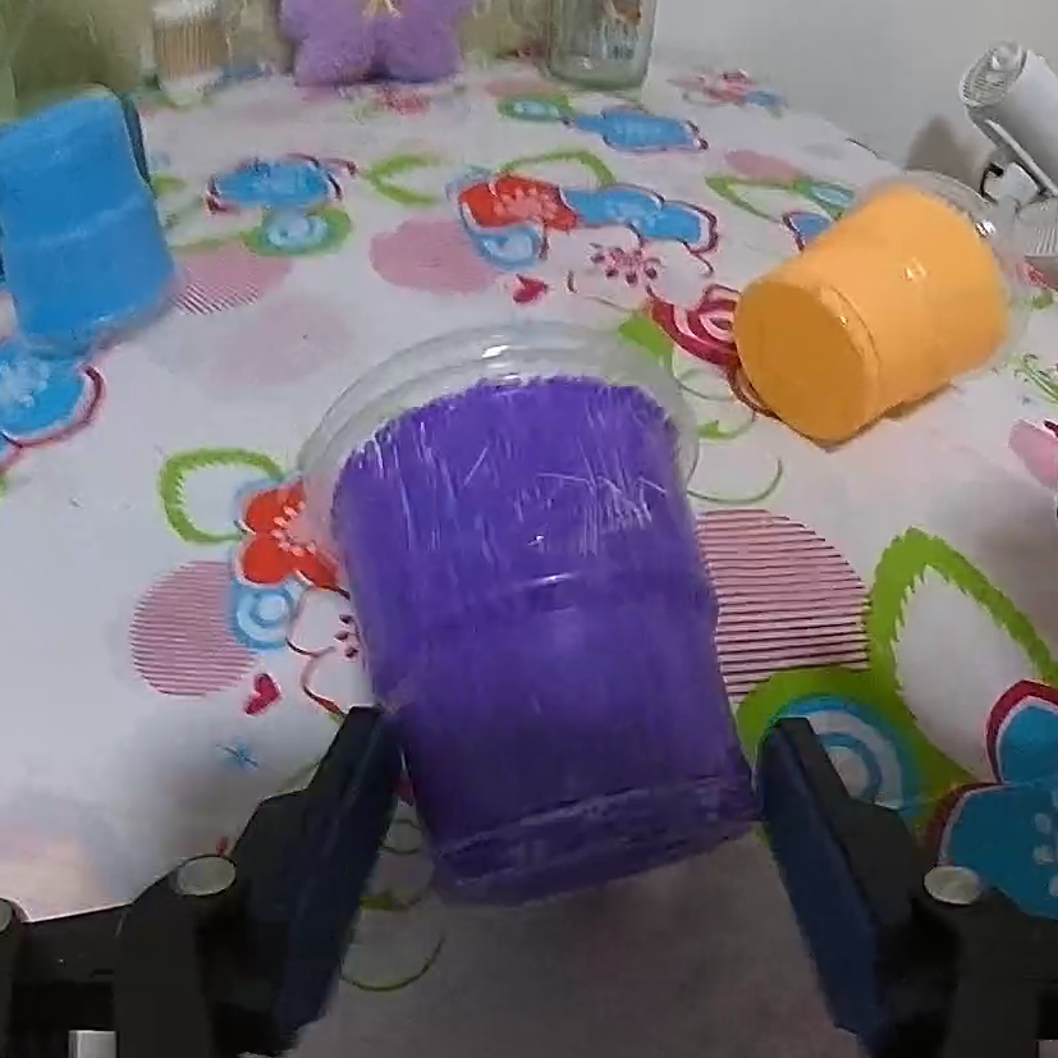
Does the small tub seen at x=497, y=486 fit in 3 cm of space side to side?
No
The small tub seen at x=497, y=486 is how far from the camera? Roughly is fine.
~12 cm
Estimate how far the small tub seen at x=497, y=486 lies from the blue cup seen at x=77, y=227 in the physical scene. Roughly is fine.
~21 cm
